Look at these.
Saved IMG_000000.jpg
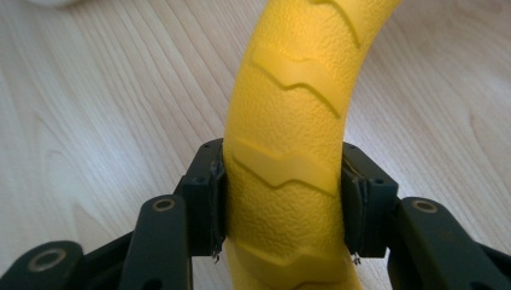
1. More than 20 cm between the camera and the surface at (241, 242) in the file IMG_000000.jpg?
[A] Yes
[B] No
[B]
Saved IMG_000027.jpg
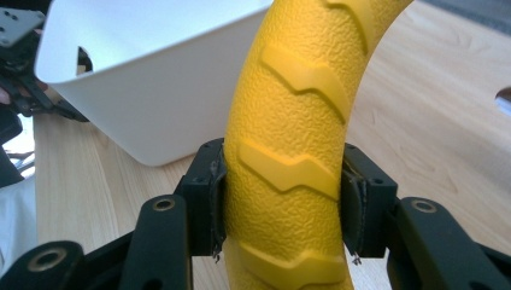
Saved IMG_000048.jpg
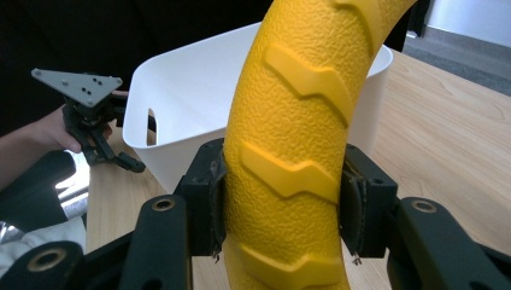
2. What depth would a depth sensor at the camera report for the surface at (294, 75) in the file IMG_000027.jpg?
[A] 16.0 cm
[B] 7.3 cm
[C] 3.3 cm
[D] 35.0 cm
[B]
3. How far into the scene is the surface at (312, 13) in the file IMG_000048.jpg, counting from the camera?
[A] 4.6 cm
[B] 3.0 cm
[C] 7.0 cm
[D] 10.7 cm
[C]
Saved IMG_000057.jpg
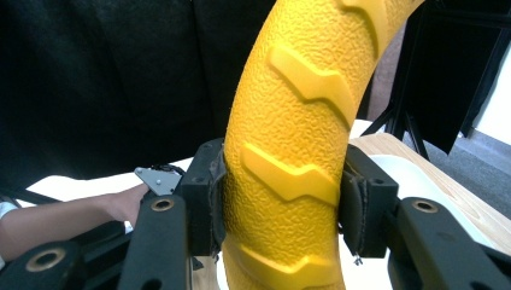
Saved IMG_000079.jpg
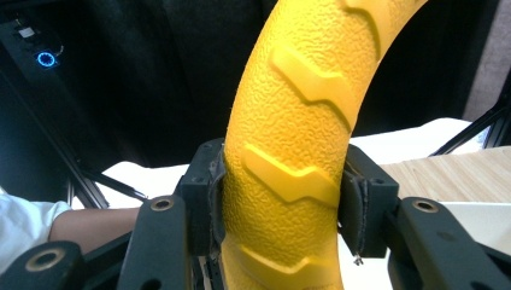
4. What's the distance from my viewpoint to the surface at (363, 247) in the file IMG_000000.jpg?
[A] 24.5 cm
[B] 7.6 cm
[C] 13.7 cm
[B]
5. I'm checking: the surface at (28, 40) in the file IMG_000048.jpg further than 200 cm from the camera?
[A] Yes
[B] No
[B]
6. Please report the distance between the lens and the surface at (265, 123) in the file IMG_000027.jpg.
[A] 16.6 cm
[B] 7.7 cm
[B]
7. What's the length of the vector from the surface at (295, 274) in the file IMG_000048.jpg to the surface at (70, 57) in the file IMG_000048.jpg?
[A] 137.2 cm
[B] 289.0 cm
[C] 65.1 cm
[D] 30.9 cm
[A]
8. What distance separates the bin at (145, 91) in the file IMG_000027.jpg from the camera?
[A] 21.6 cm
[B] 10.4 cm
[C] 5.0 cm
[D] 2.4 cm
[A]
